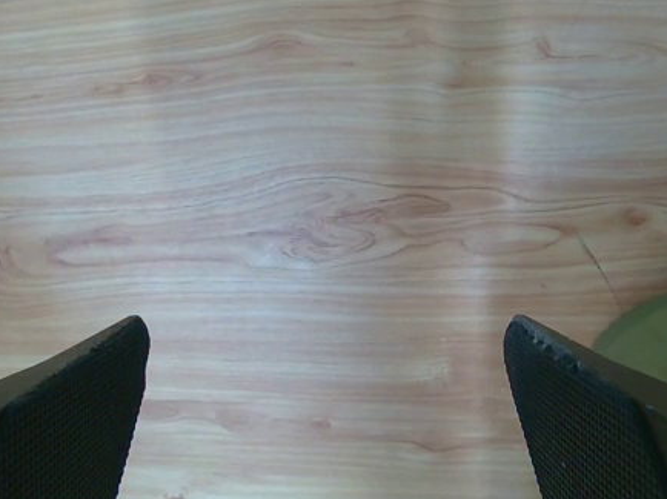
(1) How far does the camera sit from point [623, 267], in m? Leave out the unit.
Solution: 0.266
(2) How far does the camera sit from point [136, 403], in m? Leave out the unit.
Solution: 0.139
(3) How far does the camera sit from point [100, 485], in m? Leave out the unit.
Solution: 0.118
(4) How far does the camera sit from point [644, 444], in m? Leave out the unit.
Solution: 0.084
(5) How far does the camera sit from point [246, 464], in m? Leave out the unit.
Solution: 0.330
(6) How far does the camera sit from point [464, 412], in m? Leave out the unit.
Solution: 0.299
